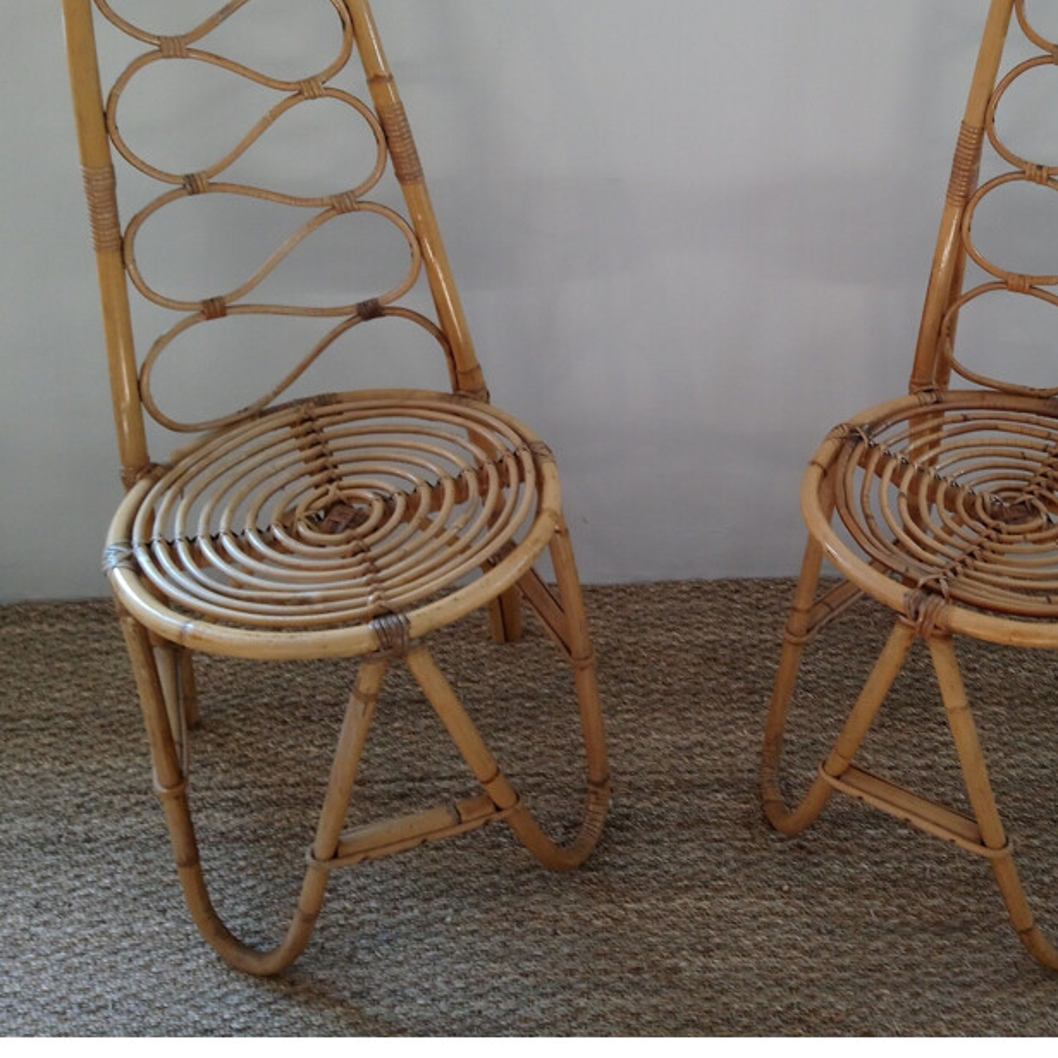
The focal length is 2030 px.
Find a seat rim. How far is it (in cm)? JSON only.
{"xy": [377, 620], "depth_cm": 166.6}
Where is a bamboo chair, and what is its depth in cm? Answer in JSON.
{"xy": [301, 467], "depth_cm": 190.2}
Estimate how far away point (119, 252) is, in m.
1.836
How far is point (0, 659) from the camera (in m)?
2.227
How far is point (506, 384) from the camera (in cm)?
220.2
